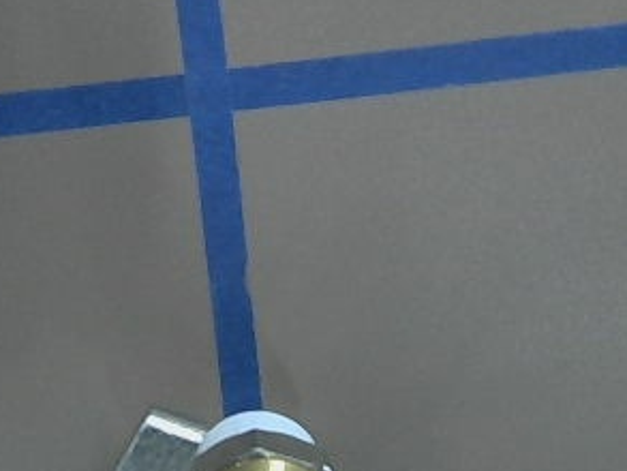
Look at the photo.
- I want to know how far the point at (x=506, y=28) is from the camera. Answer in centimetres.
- Roughly 23 centimetres from the viewpoint.
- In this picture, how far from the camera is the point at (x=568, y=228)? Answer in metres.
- Maybe 0.25 metres.
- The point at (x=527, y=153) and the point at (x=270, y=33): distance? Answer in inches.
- My estimate is 3 inches.
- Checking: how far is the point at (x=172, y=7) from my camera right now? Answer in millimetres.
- Approximately 225 millimetres.
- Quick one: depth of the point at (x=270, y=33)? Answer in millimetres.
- It's 229 millimetres away.
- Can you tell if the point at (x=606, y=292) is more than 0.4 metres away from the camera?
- No.
